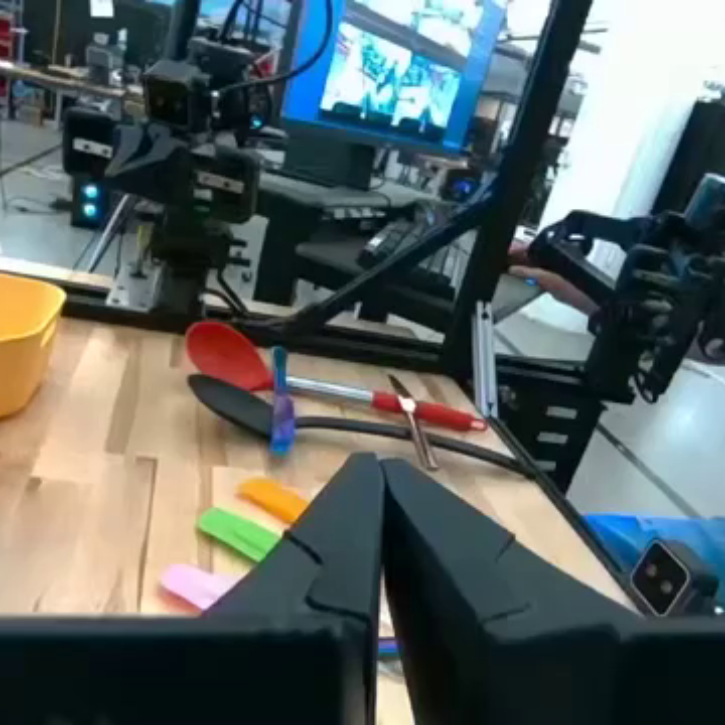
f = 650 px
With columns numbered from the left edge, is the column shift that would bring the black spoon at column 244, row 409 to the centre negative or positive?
positive
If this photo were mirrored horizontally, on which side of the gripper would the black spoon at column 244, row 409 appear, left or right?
right
